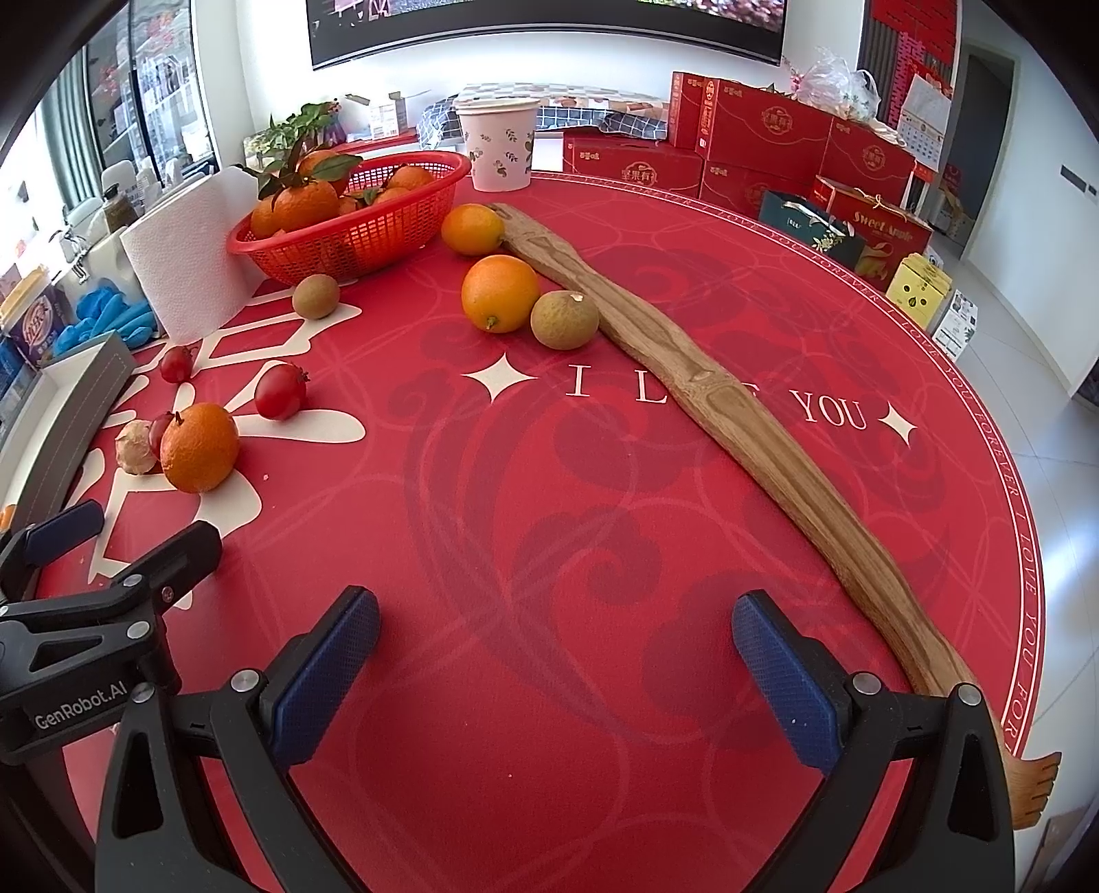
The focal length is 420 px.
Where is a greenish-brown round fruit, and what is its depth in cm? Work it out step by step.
Position in the image: (562, 317)
Opposite edges: (530, 320), (599, 320)
Apparent size = 599 - 530 = 69 px
Actual size ≈ 2.7 cm
Distance = focal length × actual size / apparent size = 420 × 2.7 / 69 = 16.4 cm
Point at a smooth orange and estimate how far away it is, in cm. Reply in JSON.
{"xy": [501, 290], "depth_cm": 15.9}
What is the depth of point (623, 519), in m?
0.129
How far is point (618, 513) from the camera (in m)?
0.130
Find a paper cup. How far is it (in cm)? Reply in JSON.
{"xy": [498, 128], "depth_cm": 25.3}
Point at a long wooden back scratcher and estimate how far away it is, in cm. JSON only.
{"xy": [727, 411], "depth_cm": 14.5}
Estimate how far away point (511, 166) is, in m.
0.286
